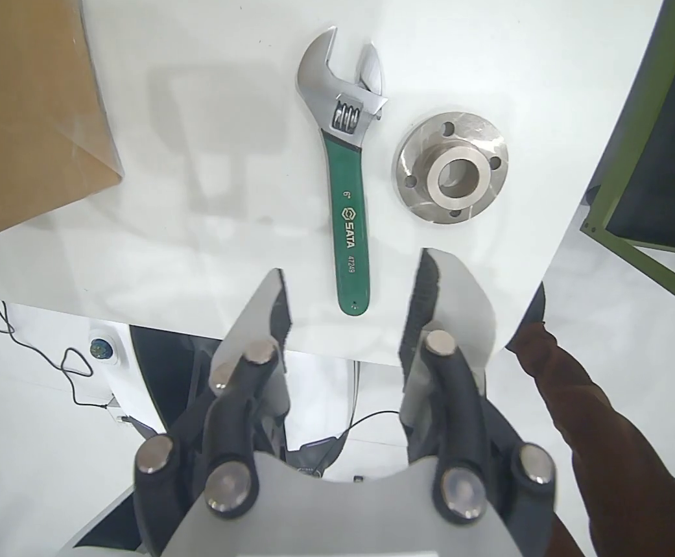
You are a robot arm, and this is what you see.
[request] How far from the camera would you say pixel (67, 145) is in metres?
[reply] 0.147 meters
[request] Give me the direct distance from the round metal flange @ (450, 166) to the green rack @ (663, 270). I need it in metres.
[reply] 0.557 meters
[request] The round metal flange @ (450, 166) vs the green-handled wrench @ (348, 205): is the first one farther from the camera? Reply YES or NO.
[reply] NO
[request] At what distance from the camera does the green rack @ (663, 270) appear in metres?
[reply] 0.441 meters
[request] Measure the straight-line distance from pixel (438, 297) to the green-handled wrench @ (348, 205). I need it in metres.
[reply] 0.093 meters
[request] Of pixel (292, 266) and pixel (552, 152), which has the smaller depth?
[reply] pixel (552, 152)
